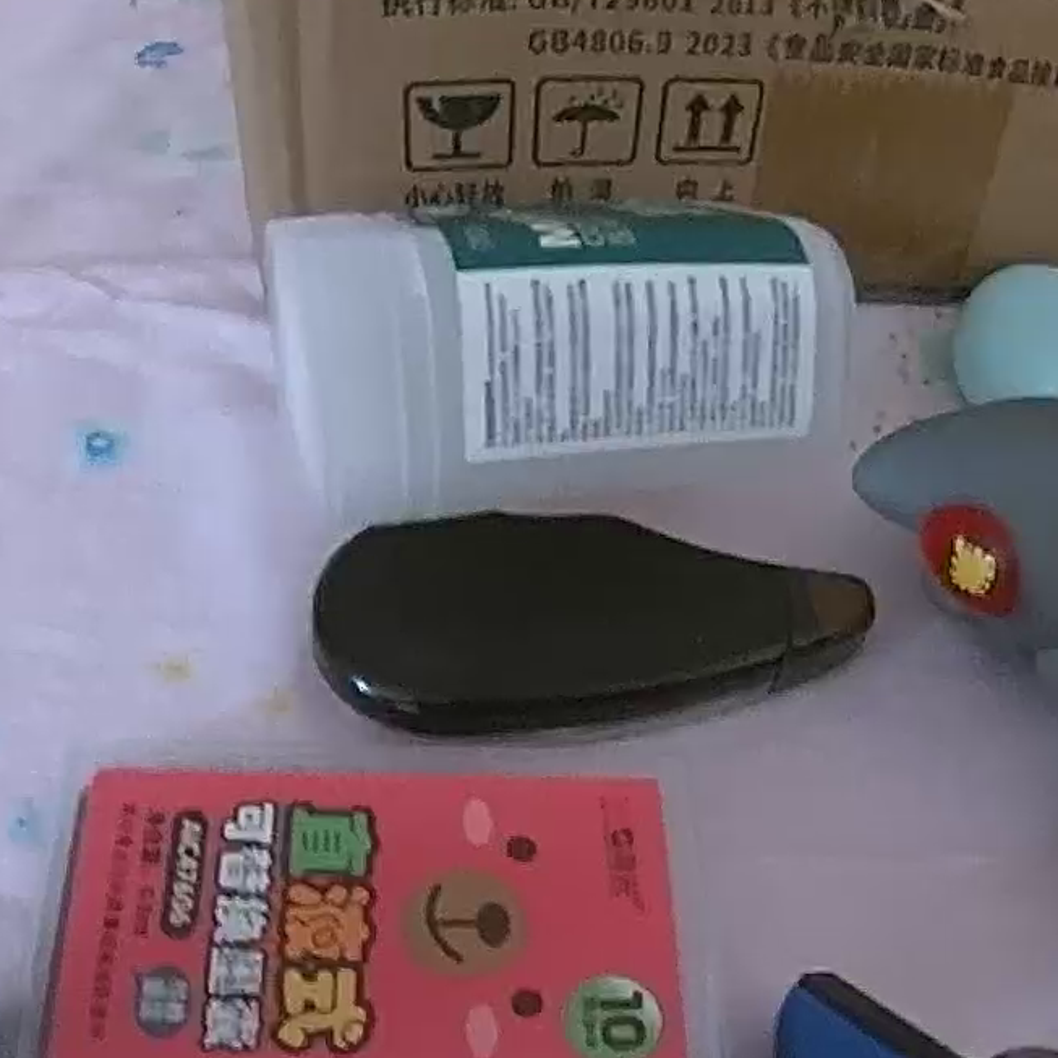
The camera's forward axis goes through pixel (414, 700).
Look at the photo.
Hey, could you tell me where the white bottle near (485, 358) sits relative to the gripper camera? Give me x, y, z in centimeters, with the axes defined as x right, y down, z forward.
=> (1.3, -4.5, 15.6)
